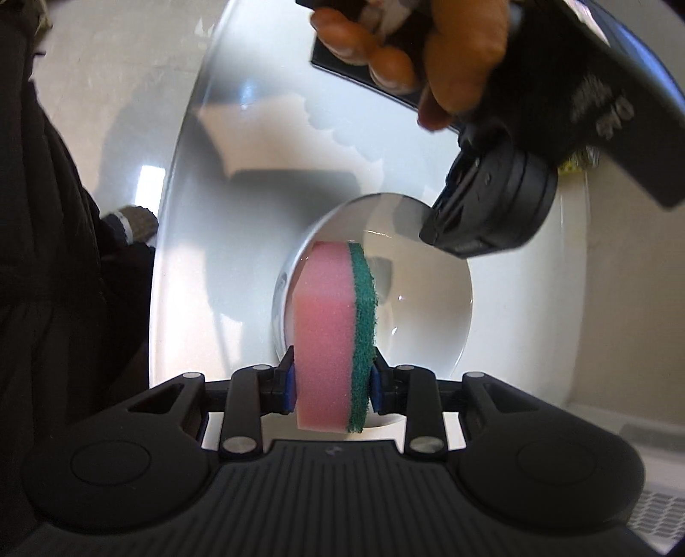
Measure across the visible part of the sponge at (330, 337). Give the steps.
Physical size ≈ 2.9 cm
Endpoints: (294, 337), (374, 337)
Size in pixels = 374 - 294 = 80 px
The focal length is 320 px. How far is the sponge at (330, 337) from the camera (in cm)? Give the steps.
Depth = focal length × physical size / size in pixels = 320 × 2.9 / 80 = 11.6 cm
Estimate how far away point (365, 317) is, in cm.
11.1
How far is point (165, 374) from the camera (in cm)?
21.9
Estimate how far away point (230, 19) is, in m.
0.220
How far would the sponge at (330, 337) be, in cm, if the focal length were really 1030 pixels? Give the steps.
Depth = focal length × physical size / size in pixels = 1030 × 2.9 / 80 = 37.3 cm
